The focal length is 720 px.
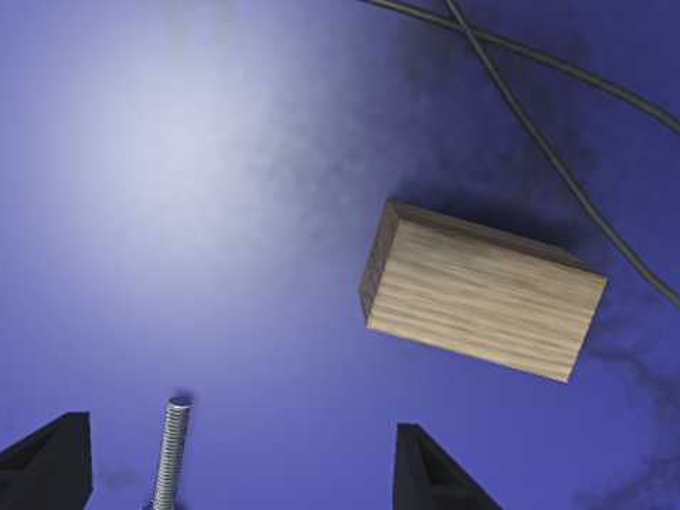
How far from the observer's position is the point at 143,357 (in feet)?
0.78

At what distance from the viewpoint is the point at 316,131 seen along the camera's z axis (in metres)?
0.22

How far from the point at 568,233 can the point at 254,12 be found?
12.1 cm

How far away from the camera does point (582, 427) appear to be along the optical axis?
25.1cm

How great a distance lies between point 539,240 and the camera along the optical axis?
234mm

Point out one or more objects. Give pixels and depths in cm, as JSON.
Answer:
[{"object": "bolt", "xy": [170, 455], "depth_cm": 23.7}, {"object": "block", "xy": [478, 291], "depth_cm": 19.7}]

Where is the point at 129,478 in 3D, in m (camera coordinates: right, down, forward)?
(-0.074, 0.078, 0.249)

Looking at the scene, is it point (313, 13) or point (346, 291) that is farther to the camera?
point (346, 291)

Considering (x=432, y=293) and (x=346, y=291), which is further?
(x=346, y=291)

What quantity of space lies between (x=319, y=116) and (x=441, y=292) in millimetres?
68

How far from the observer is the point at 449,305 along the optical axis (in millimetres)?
198

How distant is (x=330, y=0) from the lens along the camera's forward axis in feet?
0.70

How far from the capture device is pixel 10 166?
0.728ft

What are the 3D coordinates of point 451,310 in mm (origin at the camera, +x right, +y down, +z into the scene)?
(31, 15, 198)

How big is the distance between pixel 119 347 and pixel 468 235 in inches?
4.77

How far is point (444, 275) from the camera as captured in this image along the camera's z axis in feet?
0.64

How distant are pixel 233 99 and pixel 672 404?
0.591ft

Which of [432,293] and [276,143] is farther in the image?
[276,143]
